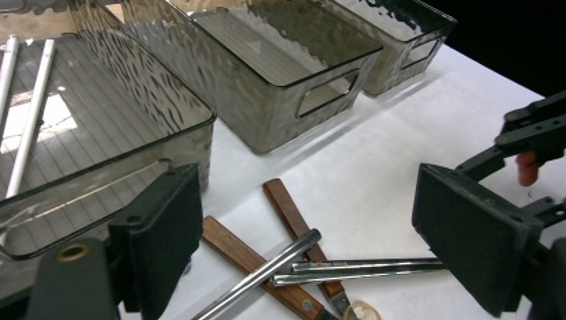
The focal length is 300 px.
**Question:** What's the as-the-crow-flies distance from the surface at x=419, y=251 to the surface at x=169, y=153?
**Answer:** 20.2 cm

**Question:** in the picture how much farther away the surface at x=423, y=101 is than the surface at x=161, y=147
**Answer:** 22.9 cm

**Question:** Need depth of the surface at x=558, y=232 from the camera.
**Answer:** 28.3 cm

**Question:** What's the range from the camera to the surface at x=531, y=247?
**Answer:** 6.2 cm

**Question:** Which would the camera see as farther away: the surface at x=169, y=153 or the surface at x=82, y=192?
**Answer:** The surface at x=169, y=153

